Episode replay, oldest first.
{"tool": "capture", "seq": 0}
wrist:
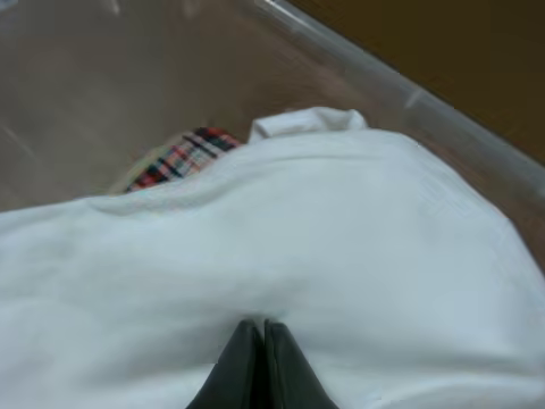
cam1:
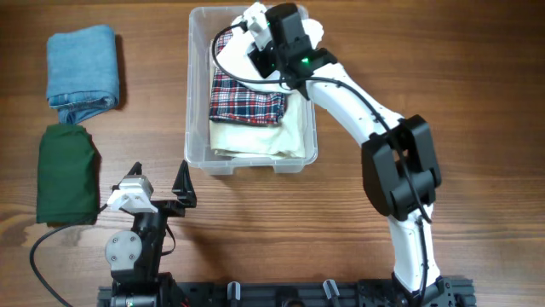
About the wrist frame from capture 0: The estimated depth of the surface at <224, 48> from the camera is 0.170 m.
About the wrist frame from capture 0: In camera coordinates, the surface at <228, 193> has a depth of 0.112 m.
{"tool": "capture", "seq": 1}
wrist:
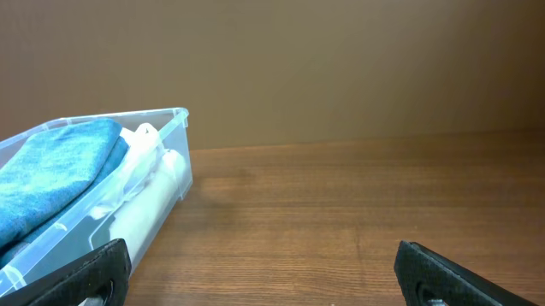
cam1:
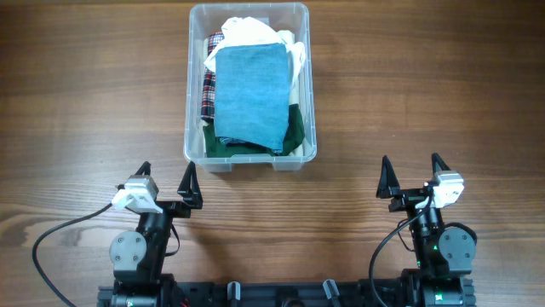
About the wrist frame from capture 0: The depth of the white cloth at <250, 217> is 0.109 m.
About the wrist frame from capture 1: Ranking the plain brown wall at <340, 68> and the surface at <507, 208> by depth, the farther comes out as the plain brown wall at <340, 68>.
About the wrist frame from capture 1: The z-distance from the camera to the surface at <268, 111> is 0.608 m.
